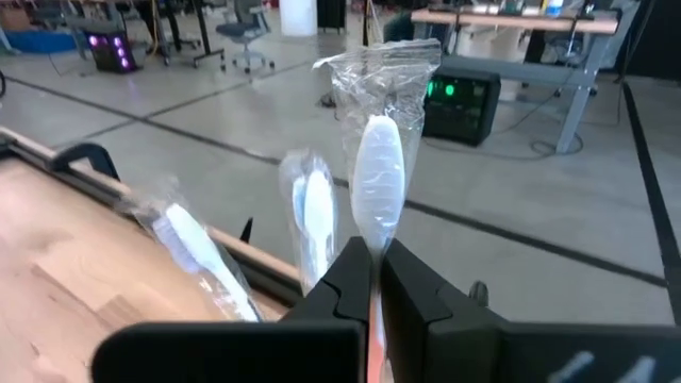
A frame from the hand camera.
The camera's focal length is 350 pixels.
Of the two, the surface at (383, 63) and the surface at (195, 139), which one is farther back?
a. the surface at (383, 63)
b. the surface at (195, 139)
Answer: b. the surface at (195, 139)
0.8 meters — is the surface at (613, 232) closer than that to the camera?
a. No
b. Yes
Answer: a. No
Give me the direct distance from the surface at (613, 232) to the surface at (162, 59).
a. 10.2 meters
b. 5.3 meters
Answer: b. 5.3 meters
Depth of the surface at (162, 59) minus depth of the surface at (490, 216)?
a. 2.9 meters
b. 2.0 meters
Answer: a. 2.9 meters
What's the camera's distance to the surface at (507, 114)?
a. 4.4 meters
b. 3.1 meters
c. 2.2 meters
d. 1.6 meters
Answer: b. 3.1 meters
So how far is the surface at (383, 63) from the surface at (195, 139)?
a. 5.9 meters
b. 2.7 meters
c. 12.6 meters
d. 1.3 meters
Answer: b. 2.7 meters
